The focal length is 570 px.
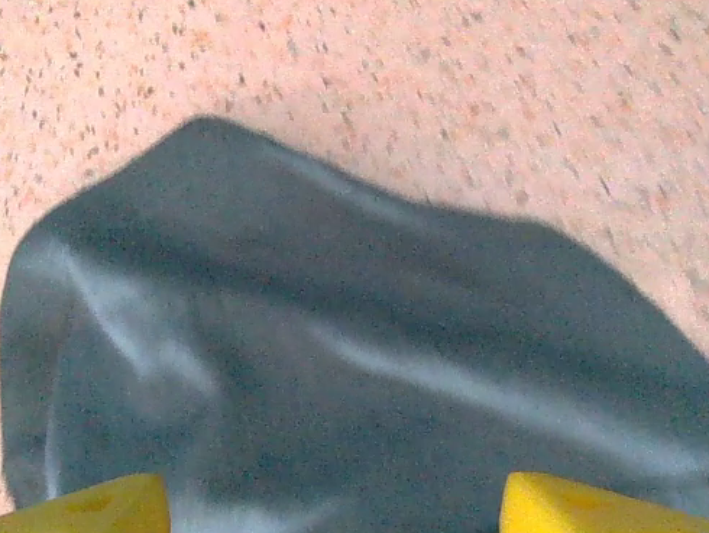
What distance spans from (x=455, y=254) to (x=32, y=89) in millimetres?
162

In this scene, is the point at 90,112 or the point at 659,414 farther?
the point at 90,112

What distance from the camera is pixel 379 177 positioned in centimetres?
18.2

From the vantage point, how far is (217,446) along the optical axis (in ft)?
0.54

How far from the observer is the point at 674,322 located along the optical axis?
16.6 centimetres

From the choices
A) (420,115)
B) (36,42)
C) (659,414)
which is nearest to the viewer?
(659,414)

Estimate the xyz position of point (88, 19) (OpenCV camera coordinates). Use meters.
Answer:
(-0.097, -0.090, 0.203)

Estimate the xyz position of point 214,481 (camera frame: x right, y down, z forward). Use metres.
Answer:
(-0.041, 0.064, 0.163)

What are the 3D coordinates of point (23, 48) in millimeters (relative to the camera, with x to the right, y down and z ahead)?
(-122, -81, 205)

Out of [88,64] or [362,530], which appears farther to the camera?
[88,64]

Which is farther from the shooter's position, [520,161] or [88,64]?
[88,64]

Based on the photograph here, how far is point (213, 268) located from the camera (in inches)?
6.99

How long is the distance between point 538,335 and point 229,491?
0.10 m

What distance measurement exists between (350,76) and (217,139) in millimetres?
49

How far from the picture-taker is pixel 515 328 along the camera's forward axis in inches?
6.70

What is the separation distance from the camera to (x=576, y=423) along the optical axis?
16.5 centimetres

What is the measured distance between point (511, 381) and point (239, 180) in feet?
0.35

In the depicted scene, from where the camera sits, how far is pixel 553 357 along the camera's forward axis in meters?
0.17

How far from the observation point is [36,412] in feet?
0.59

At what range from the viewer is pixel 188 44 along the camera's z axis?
19.7 cm

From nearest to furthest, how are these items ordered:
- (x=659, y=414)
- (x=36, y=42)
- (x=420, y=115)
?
(x=659, y=414), (x=420, y=115), (x=36, y=42)

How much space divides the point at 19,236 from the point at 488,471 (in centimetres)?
17.5

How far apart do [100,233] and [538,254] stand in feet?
0.45
